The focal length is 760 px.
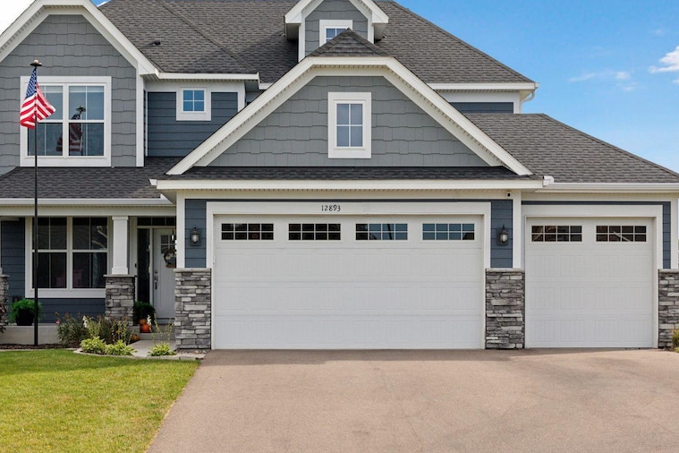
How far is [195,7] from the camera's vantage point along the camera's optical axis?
23.0m

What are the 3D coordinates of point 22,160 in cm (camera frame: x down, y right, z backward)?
(-153, -735, -1726)

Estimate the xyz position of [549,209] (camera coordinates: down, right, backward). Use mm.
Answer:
(-320, 4043, -14786)

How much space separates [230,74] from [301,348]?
747 cm

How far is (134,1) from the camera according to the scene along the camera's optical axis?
21322mm

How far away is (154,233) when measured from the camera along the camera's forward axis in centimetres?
1742

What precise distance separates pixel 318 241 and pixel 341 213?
0.66m

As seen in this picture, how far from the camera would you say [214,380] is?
11.0 meters

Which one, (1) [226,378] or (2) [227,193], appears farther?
(2) [227,193]

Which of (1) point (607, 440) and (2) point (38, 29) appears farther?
(2) point (38, 29)

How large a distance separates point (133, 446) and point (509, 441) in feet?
13.0

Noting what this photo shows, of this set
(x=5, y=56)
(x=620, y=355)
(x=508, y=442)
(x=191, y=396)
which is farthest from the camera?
(x=5, y=56)

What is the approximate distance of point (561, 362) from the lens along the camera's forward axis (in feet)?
42.6

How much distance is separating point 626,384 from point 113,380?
24.2ft

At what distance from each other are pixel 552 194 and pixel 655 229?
2123mm

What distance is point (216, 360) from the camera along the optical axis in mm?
12696

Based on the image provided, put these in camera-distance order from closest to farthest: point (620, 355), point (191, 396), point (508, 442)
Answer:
point (508, 442)
point (191, 396)
point (620, 355)

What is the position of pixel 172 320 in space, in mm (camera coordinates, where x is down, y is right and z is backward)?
(2159, -3864, -17330)

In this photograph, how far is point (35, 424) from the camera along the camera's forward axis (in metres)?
8.34

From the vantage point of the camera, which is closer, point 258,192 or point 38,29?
point 258,192

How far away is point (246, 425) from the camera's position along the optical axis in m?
8.73

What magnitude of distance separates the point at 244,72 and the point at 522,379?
1030cm

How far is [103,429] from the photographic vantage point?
8.25 metres
